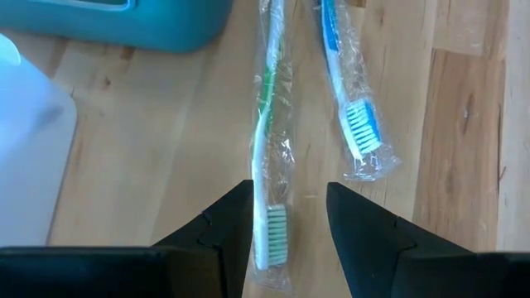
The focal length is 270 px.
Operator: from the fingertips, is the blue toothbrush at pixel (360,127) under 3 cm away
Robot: no
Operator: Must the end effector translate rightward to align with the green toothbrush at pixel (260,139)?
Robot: no
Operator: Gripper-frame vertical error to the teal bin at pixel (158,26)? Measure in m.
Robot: 0.068 m up
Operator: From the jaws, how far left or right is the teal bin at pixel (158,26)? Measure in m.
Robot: 0.062 m left
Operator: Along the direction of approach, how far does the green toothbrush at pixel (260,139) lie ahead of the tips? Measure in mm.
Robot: 43 mm
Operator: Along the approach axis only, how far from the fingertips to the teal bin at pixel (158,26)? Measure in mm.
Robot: 42 mm
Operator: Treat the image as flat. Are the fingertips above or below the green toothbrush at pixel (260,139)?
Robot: below
